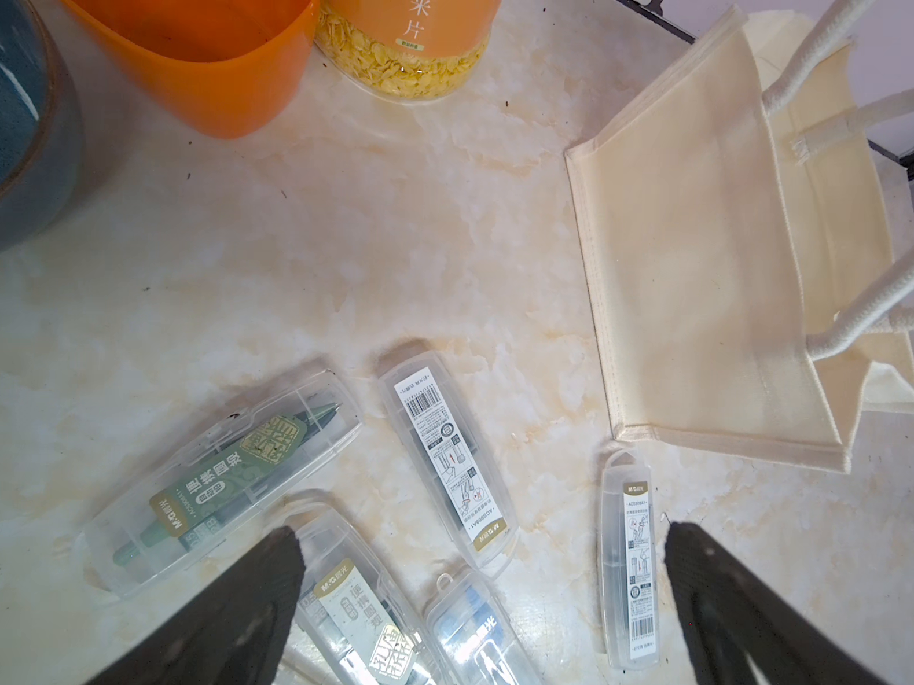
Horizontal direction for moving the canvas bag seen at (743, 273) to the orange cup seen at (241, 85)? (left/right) left
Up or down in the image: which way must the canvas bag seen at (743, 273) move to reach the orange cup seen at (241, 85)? up
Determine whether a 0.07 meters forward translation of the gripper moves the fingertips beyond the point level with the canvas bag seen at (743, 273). no
